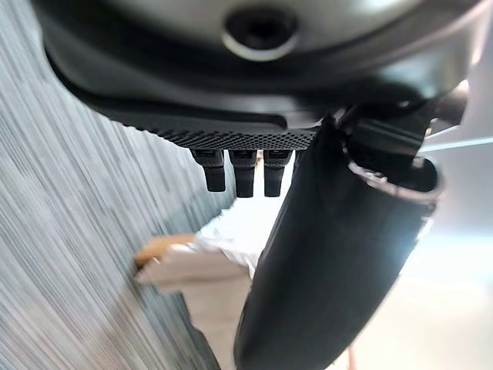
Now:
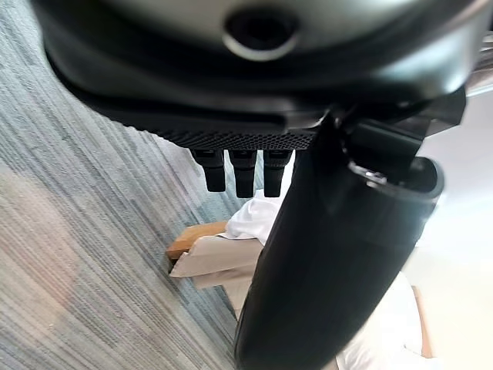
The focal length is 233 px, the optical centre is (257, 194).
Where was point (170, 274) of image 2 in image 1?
[135, 278]
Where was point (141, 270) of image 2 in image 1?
[111, 272]
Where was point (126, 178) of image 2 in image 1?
[108, 187]
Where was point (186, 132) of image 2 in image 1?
on the gripper
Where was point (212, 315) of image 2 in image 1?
[167, 321]
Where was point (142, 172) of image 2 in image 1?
[121, 183]
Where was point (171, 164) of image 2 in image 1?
[146, 178]
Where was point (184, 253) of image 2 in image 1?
[154, 257]
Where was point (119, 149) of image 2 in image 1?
[105, 160]
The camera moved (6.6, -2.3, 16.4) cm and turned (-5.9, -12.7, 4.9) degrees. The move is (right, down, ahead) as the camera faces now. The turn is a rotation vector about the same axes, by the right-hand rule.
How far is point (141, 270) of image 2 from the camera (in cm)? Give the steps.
In image 1: (111, 272)
Lens distortion: small
With the camera's turn undone = (111, 272) rotated by (5.9, 12.7, -4.9) degrees = (183, 248)
Disparity in x = 183 - 141 = 42 px
Pixels from centre = 183 - 257 = -74 px
Depth = (focal length · move right - pixels from centre · move ahead) / disparity = (233 · 6.6 - (-74) · 16.4) / 42 = (1537.8 - (-1213.6)) / 42 = 2751.4 / 42 = 65.5 cm
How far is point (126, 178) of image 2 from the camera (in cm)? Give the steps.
In image 1: (108, 187)
Lens distortion: small
With the camera's turn undone = (108, 187) rotated by (5.9, 12.7, -4.9) degrees = (171, 174)
Disparity in x = 171 - 126 = 45 px
Pixels from centre = 171 - 257 = -86 px
Depth = (focal length · move right - pixels from centre · move ahead) / disparity = (233 · 6.6 - (-86) · 16.4) / 45 = (1537.8 - (-1410.4)) / 45 = 2948.2 / 45 = 65.5 cm
